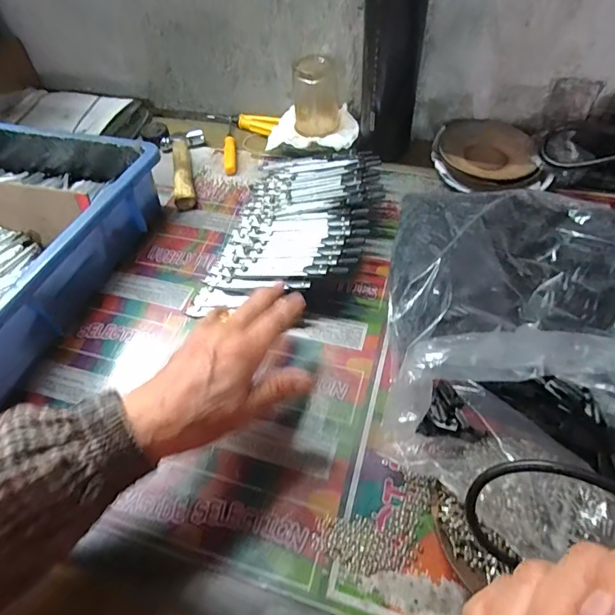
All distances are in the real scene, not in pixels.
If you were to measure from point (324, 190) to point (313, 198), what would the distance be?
0.66 inches

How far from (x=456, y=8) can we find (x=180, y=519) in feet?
1.851

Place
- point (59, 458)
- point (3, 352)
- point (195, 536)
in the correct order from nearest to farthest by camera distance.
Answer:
point (59, 458)
point (195, 536)
point (3, 352)

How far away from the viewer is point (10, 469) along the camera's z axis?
0.193 metres

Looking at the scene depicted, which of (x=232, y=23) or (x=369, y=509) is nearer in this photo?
(x=369, y=509)

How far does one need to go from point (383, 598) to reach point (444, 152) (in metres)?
0.462

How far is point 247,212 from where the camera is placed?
1.613ft

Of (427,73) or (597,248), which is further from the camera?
(427,73)

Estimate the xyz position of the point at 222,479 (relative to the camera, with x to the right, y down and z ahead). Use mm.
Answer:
(-62, 125, 306)

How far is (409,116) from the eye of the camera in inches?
20.57

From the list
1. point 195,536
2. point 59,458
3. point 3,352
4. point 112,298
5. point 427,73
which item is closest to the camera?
point 59,458

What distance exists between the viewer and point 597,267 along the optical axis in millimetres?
359

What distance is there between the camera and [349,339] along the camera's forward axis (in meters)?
0.381

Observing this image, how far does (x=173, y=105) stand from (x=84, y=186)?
0.748 ft

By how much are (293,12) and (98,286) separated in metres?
0.396

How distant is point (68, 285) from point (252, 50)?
385 millimetres

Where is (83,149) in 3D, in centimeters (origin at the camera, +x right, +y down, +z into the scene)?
(-26.5, -18.7, 49.6)

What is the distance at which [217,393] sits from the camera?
0.820 ft

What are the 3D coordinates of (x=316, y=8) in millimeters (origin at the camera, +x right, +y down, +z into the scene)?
(11, -355, 498)

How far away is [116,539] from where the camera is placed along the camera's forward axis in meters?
0.282

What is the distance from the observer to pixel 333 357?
1.218 ft

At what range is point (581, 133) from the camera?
480 millimetres

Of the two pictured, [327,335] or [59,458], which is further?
[327,335]
